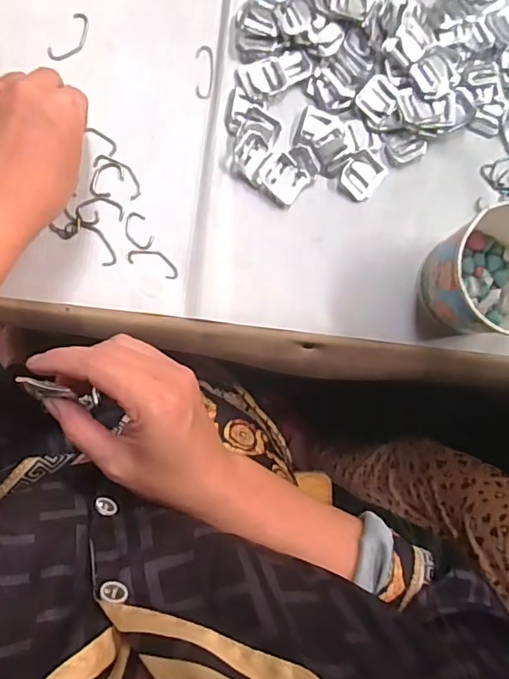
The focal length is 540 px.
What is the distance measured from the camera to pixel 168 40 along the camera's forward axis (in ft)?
1.412

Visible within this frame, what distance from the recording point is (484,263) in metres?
0.444

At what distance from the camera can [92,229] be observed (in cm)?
41.0

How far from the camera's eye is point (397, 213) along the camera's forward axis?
1.465ft

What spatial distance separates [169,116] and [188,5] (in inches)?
3.46

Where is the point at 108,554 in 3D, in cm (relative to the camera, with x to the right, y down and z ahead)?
(-7.2, 10.7, 26.0)

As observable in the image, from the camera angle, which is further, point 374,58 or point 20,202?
point 374,58

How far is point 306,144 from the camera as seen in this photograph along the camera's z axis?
1.420ft

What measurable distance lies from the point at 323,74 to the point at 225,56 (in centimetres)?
7.8

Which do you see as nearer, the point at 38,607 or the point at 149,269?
the point at 38,607

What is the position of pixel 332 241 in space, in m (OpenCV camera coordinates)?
(0.063, -0.079, 0.443)

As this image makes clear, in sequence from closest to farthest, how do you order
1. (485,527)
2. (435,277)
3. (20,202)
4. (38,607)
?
(38,607), (20,202), (435,277), (485,527)

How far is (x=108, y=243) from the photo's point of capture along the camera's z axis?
41.1cm

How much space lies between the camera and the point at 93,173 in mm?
413

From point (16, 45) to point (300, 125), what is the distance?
221 millimetres

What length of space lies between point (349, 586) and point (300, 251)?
0.848ft

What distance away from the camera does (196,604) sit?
240 millimetres

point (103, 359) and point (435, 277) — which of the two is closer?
point (103, 359)

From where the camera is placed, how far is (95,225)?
410 millimetres

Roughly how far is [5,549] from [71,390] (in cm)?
8.8

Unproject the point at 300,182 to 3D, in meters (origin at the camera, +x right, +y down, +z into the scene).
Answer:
(0.036, -0.123, 0.434)

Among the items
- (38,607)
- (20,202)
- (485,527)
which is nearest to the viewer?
(38,607)

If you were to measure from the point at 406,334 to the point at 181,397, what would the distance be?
236 mm
